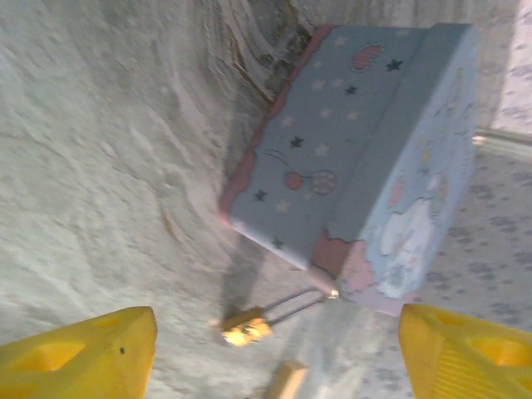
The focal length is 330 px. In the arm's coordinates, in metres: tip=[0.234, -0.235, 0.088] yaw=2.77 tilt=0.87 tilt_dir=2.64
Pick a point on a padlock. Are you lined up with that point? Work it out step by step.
Padlock: at (248, 327)
Spot straight below the gripper: (136, 223)
Offset right in the image: about 0.042 m
Offset up in the image: about -0.091 m
Image right, in the arm's axes = (cos(yaw), sin(yaw)) = (cos(2.77), sin(2.77)) = (-0.932, 0.363)
Image up, in the arm's axes = (-sin(yaw), cos(yaw)) = (-0.363, -0.932)
Move = offset right * image right + offset up * image up = 0.042 * (-0.932, 0.363) + (-0.091) * (-0.363, -0.932) = (-0.006, 0.100) m
Goal = tip + move = (0.234, -0.235) + (-0.006, 0.100) = (0.228, -0.135) m
Length of the move = sqrt((-0.006)^2 + 0.100^2) = 0.100 m
Lined up (within 0.02 m)? 0.100 >= 0.02, so no
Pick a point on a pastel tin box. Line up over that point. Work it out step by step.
Pastel tin box: at (366, 149)
Spot straight below the gripper: (136, 223)
Offset right in the image: about 0.073 m
Offset up in the image: about 0.026 m
Image right, in the arm's axes = (cos(yaw), sin(yaw)) = (cos(2.77), sin(2.77)) = (-0.932, 0.363)
Image up, in the arm's axes = (-sin(yaw), cos(yaw)) = (-0.363, -0.932)
Move = offset right * image right + offset up * image up = 0.073 * (-0.932, 0.363) + 0.026 * (-0.363, -0.932) = (-0.077, 0.002) m
Goal = tip + move = (0.234, -0.235) + (-0.077, 0.002) = (0.157, -0.233) m
Length of the move = sqrt((-0.077)^2 + 0.002^2) = 0.077 m
Lined up already (within 0.02 m)? 0.077 >= 0.02, so no
